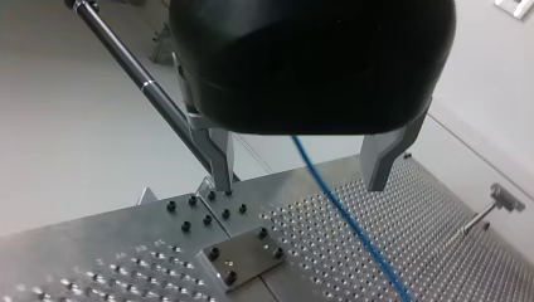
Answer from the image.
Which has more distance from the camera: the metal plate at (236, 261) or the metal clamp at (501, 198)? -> the metal clamp
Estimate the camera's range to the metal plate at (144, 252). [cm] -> 35.3 cm
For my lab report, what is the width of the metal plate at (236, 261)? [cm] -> 4.6 cm
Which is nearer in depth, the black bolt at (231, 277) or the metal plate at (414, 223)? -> the black bolt
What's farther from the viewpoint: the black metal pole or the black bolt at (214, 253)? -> the black metal pole
